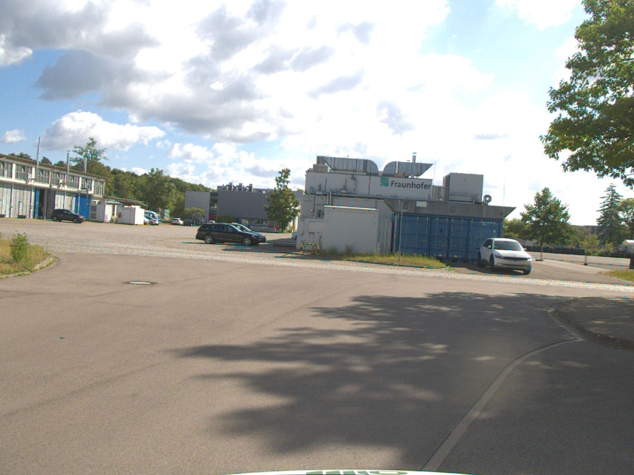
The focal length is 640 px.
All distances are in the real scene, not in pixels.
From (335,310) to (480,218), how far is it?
27.1 meters

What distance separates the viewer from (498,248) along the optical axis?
32021mm

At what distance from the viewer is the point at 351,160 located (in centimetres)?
4346

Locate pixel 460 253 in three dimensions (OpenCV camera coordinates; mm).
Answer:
(8245, 859, 36748)

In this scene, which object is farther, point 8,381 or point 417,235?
point 417,235

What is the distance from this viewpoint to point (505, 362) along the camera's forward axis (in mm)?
7822

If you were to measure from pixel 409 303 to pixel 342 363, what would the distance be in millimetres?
5924

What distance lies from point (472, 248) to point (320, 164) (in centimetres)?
1476

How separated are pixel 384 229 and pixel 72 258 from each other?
21.8 metres

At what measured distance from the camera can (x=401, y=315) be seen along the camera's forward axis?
11.1 meters

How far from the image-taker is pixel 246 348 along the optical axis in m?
7.60

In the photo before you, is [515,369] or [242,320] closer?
[515,369]

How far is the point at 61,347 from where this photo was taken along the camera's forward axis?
23.0 feet

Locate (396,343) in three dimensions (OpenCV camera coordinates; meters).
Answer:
(1.06, 1.36, 8.60)

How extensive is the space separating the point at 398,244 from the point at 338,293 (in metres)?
23.5

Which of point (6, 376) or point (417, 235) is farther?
point (417, 235)

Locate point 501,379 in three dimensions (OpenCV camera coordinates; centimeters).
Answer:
(202, 148, 698)

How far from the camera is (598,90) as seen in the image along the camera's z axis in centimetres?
1816

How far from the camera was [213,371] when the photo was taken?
6.42 meters

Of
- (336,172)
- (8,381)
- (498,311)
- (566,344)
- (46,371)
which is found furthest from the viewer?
(336,172)

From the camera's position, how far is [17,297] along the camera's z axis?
412 inches

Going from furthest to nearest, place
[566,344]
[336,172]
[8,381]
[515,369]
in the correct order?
1. [336,172]
2. [566,344]
3. [515,369]
4. [8,381]

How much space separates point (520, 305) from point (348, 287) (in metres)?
3.93
